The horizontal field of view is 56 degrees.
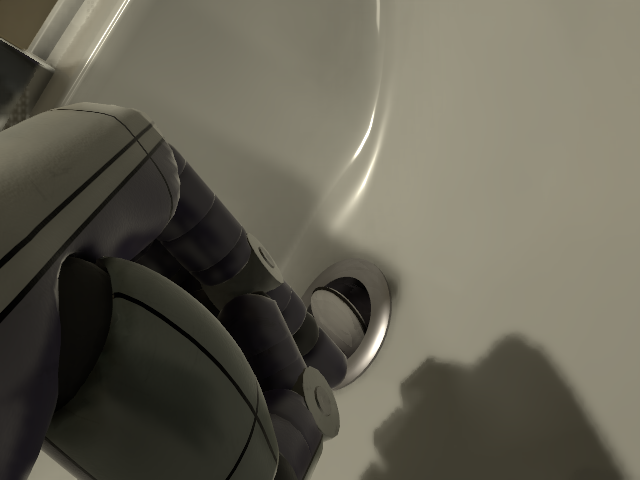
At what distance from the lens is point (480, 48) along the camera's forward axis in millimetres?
247

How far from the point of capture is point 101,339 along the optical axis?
0.079 metres

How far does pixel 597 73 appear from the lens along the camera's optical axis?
19.9 centimetres

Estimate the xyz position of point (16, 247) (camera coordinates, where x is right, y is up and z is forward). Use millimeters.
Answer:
(-36, -1, 71)

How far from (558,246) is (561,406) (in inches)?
2.05

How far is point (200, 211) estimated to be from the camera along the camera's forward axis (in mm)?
136

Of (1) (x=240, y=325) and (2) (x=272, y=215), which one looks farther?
(2) (x=272, y=215)

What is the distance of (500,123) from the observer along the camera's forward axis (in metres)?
0.235

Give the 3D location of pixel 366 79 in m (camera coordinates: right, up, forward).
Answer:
(0.022, 0.076, 0.288)

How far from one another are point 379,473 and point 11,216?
6.98 inches

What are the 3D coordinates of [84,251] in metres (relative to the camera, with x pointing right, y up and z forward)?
(-0.034, -0.002, 0.086)

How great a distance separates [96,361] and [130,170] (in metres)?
0.038

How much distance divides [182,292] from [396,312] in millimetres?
166

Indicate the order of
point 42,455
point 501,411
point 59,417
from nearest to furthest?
point 59,417 → point 501,411 → point 42,455

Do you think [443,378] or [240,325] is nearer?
[240,325]

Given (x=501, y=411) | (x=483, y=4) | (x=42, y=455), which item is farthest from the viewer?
(x=42, y=455)

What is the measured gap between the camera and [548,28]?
0.718ft

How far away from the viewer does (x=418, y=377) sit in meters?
0.224

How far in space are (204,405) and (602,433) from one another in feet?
0.399

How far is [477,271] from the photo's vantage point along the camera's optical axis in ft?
0.731

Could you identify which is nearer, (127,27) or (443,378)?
(443,378)

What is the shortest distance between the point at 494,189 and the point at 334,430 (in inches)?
5.05

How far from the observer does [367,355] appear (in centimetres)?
24.6
